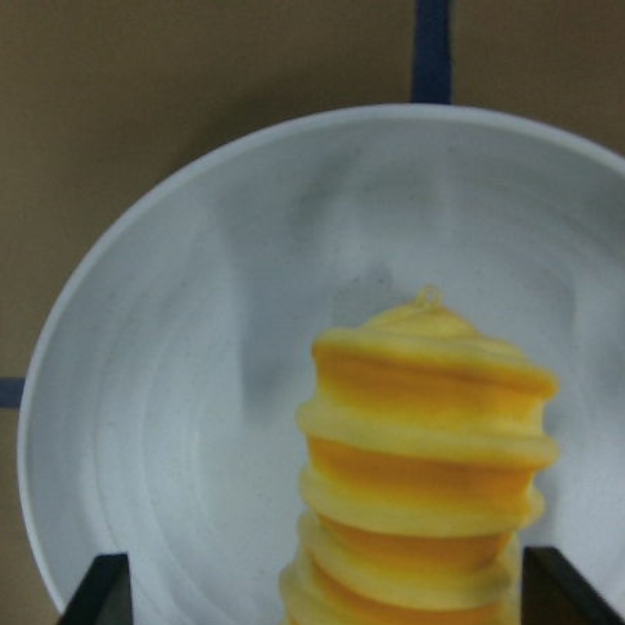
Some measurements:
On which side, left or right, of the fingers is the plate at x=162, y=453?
left
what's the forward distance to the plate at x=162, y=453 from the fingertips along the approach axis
37 millimetres
